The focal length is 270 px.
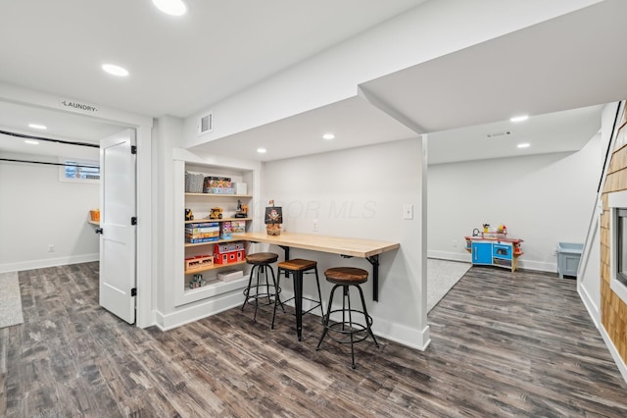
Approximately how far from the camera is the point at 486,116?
2.02m

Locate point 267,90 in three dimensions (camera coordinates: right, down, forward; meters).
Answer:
(-0.34, -0.89, 2.03)

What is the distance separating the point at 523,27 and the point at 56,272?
24.0 ft

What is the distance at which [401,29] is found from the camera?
4.40ft

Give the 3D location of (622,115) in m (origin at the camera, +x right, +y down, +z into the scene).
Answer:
(2.67, -0.81, 2.34)

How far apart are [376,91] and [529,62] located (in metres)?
0.72

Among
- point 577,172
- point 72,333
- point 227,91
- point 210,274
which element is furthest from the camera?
point 577,172

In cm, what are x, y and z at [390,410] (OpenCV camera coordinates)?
(48, 127, 170)

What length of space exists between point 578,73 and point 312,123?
1496 millimetres

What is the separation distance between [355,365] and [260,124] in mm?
2047

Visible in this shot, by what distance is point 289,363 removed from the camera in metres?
2.21

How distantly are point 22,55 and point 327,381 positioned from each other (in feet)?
9.81

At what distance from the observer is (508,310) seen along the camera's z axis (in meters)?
3.37

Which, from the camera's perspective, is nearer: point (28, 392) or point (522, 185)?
point (28, 392)

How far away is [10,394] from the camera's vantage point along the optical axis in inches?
73.5

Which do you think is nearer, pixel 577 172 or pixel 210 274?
pixel 210 274

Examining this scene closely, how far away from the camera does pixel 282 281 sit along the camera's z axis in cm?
360

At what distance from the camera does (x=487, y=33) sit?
110 centimetres

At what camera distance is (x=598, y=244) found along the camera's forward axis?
3088mm

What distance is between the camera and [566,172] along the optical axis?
5.03 meters

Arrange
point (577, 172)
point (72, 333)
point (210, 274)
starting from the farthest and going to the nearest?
1. point (577, 172)
2. point (210, 274)
3. point (72, 333)

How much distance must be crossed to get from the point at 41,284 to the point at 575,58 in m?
6.77

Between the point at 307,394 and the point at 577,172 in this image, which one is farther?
the point at 577,172
